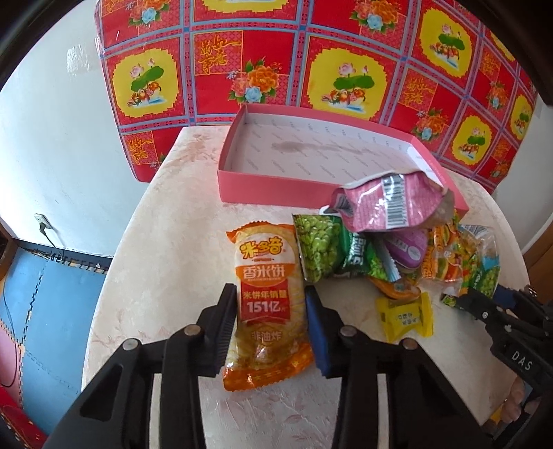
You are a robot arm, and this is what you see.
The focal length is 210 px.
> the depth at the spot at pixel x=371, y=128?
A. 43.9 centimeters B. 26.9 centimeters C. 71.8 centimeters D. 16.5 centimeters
B. 26.9 centimeters
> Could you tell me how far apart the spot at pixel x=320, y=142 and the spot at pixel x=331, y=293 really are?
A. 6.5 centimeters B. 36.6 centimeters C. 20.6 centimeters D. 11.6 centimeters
C. 20.6 centimeters
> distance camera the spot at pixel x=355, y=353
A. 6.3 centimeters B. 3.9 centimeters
A. 6.3 centimeters
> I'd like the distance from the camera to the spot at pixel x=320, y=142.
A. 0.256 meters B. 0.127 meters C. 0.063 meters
A. 0.256 meters
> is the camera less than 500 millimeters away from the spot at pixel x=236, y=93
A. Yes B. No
A. Yes
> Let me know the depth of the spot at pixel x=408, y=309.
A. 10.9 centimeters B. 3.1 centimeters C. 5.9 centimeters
A. 10.9 centimeters
